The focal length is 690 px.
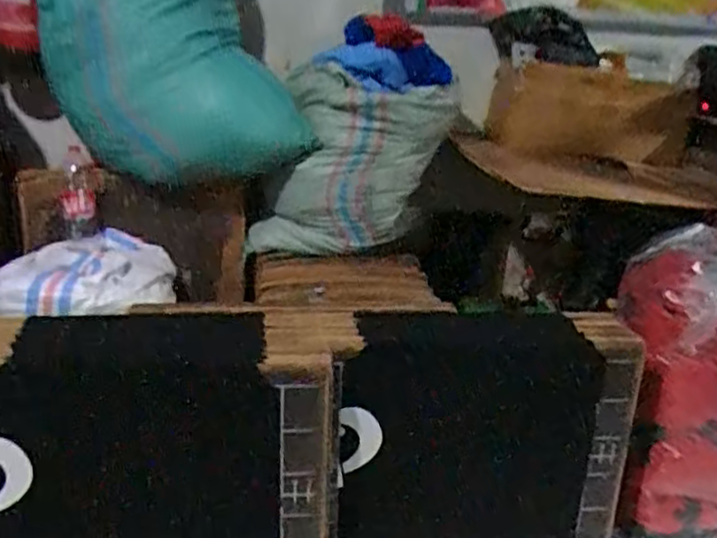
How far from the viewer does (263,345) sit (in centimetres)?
144.7

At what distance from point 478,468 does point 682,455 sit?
52.2cm

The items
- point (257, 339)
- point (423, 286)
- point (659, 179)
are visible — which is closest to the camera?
point (257, 339)

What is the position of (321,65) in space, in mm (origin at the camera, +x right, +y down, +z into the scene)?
(-93, -517, 1736)

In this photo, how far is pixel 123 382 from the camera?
4.548 ft

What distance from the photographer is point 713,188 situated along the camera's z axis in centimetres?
212.2

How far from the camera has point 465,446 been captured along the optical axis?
1.704 meters

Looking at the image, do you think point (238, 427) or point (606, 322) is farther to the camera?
point (606, 322)

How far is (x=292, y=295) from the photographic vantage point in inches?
70.37

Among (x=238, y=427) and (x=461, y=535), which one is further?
(x=461, y=535)

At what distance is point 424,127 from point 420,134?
35mm

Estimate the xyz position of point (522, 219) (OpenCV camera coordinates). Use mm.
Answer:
(437, -131, 1824)

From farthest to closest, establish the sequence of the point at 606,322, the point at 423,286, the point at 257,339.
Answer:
the point at 423,286 > the point at 606,322 > the point at 257,339

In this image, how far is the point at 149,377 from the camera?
137.5 centimetres

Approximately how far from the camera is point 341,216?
1.910 meters

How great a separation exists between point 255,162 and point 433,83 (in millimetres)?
592

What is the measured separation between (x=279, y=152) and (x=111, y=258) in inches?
20.91

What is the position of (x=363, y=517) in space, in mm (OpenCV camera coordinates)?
(12, 606, 1673)

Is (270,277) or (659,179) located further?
(659,179)

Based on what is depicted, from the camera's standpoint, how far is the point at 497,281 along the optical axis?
2.038 m

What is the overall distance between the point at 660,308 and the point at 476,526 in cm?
72.2

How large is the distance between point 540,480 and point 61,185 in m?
1.458

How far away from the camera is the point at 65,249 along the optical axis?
1.888 metres
